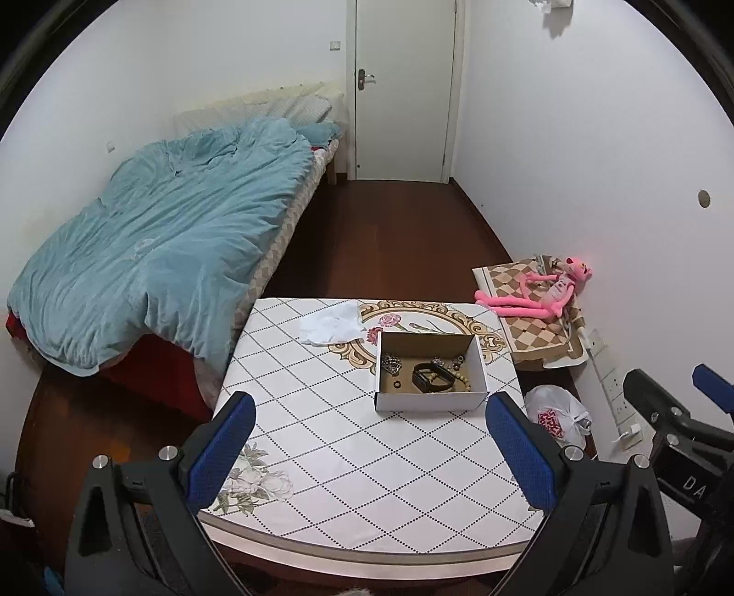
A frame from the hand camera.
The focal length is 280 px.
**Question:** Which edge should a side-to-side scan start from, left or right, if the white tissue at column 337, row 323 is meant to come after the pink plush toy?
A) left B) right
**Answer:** B

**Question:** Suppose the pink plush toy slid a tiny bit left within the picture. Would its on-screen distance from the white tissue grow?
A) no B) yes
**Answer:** A

